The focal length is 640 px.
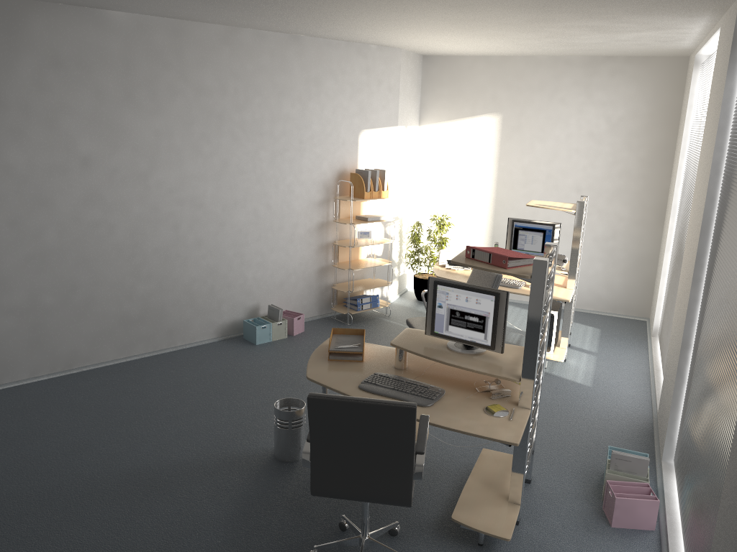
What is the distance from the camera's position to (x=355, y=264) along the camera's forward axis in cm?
712

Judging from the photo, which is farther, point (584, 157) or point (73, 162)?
point (584, 157)

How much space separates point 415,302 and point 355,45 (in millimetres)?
3110

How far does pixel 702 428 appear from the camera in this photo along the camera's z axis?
3.34 m

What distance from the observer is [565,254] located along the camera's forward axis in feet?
25.6

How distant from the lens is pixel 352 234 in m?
7.30

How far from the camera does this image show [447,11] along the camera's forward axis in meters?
4.56

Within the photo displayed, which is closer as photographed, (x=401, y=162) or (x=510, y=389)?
(x=510, y=389)

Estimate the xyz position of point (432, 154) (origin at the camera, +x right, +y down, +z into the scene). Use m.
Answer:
(0.81, -1.56, 8.15)

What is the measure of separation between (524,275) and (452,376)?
2.88 feet

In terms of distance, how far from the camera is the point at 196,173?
19.3ft

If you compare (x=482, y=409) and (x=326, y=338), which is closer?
(x=482, y=409)

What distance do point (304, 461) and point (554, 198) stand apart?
563 cm

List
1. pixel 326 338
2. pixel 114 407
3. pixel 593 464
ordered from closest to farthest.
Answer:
pixel 593 464, pixel 114 407, pixel 326 338

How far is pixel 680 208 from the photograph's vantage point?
246 inches

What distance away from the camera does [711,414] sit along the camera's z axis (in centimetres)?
313

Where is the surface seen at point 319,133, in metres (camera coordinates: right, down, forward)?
(-0.51, -1.50, 6.71)

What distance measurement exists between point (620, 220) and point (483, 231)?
1621 millimetres

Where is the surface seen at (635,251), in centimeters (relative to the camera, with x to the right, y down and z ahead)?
(313, -29, 748)

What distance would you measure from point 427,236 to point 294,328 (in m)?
2.32

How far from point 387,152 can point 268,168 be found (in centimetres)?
162

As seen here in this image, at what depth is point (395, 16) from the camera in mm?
4881

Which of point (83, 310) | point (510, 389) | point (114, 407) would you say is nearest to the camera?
point (510, 389)
